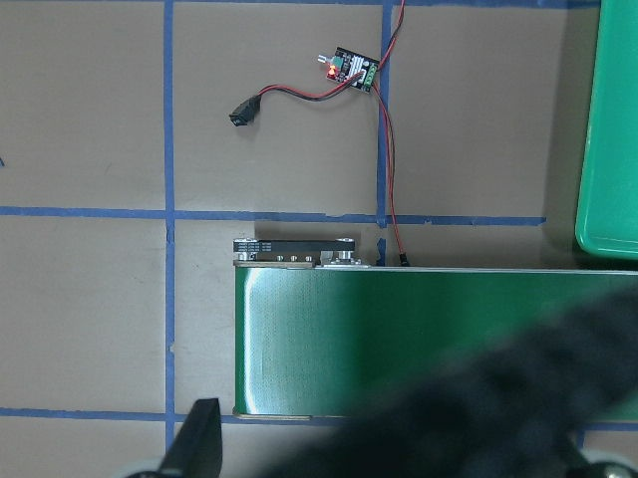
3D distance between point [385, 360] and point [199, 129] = 32.0 centimetres
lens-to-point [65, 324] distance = 53.5 centimetres
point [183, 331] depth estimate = 53.3 centimetres
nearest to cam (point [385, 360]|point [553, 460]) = point [553, 460]
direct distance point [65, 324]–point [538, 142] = 57.7 centimetres
